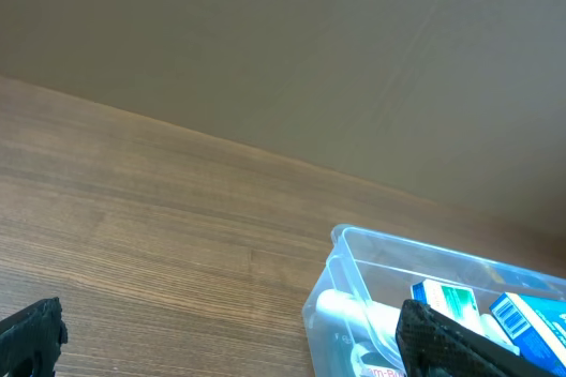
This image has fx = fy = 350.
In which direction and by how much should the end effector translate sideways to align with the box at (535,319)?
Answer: Right: 27.3 cm
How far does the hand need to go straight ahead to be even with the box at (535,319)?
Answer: Approx. 15.8 cm
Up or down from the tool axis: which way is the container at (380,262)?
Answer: Down
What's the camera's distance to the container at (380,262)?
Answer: Approx. 31.6 cm
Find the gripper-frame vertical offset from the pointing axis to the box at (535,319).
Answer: Down: 16.6 cm
